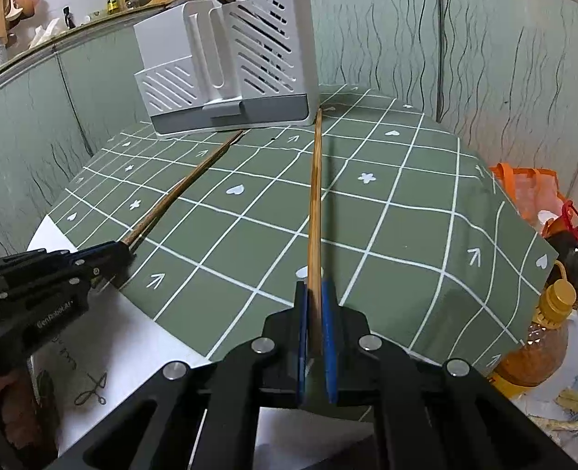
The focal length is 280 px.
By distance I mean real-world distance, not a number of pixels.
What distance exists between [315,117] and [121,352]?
1.032 ft

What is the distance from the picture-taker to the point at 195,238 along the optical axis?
0.660 ft

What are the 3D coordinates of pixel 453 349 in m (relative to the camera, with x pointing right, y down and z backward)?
(0.104, 0.076, -0.149)

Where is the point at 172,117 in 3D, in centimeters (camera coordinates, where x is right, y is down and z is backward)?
(-16.4, -16.0, -34.5)

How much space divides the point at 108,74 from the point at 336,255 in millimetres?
939

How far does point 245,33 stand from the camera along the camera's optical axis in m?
0.248

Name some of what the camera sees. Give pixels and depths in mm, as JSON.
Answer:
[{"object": "holder", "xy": [226, 70], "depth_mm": 287}]

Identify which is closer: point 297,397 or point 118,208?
point 297,397

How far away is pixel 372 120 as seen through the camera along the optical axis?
311mm

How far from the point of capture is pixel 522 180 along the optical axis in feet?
1.521

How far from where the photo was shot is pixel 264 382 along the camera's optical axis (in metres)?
0.071

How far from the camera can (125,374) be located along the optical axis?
0.126 m

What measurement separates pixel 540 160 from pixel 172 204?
0.800 metres

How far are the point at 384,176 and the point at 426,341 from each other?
13.6 cm

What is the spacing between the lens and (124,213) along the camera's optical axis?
0.805 feet

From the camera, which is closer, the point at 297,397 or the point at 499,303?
the point at 297,397

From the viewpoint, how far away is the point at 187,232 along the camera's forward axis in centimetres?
20.7

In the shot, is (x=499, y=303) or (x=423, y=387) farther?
(x=499, y=303)
